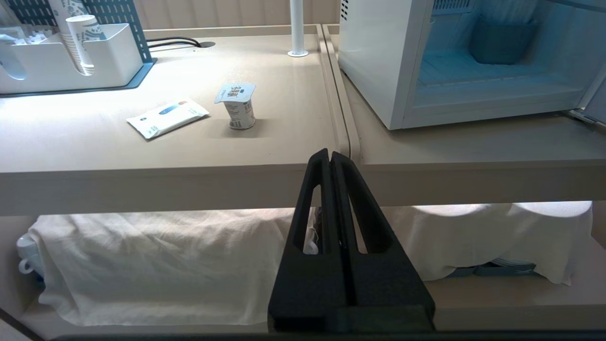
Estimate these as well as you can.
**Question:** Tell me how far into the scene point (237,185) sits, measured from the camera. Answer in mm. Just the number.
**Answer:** 487

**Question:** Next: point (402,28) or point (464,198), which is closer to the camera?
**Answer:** point (402,28)

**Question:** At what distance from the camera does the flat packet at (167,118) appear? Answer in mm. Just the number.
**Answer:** 567

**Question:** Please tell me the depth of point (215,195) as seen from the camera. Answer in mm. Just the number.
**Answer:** 502

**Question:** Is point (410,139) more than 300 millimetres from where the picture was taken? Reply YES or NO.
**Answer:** YES

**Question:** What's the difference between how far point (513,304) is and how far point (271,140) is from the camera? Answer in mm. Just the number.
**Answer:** 292

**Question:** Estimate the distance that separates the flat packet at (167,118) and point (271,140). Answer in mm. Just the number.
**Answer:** 210

